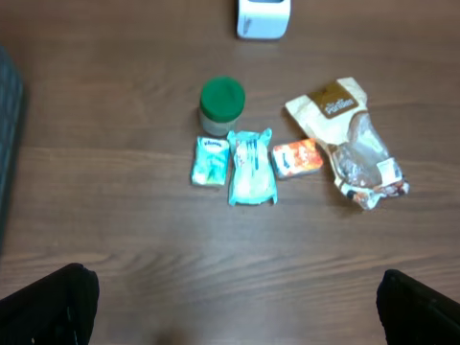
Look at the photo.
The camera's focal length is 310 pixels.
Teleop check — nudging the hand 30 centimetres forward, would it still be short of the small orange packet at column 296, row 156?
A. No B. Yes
B
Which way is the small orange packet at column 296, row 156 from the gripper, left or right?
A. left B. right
B
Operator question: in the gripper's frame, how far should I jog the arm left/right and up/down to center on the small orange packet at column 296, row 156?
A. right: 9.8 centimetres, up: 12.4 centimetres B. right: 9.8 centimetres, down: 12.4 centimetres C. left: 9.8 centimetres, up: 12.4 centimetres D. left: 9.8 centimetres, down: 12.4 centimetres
B
